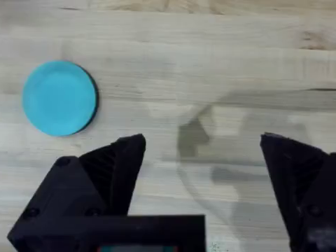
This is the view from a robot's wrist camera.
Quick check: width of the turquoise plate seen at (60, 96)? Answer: 0.120m.
